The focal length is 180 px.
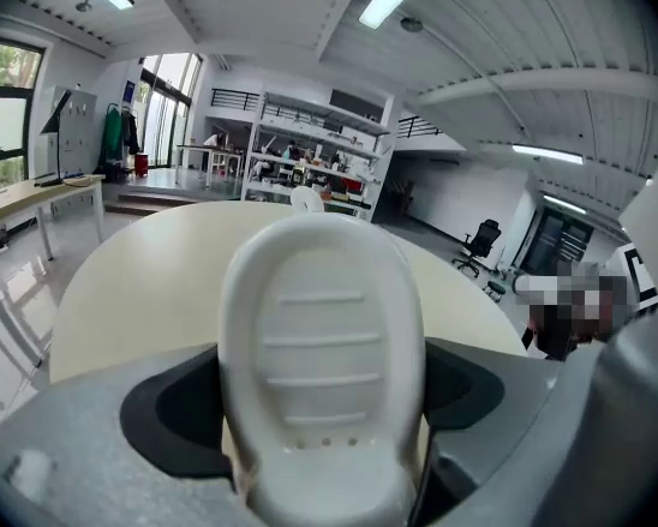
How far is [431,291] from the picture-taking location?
41.7 cm

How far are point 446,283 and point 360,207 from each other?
232.2 centimetres

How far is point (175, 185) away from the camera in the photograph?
2.412m

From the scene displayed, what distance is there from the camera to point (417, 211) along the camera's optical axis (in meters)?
5.757

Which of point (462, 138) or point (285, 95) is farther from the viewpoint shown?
point (462, 138)

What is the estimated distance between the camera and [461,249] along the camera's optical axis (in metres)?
4.456

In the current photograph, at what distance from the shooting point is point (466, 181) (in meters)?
4.131

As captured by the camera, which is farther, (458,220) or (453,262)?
(458,220)

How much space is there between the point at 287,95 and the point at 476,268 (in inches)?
172.98

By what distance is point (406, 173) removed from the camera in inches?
235.42

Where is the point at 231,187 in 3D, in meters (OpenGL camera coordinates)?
(-1.975, 1.526, -3.181)

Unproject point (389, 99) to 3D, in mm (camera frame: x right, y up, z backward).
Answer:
(1059, 2734, -2289)

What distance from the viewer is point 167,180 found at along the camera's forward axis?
8.506 feet

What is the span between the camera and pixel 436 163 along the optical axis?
486.7 cm

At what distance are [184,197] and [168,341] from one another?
10.302 feet

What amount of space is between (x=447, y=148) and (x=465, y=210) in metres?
1.769

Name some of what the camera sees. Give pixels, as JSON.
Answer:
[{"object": "soap dish", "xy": [324, 347]}]

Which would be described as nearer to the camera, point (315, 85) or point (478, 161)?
point (478, 161)
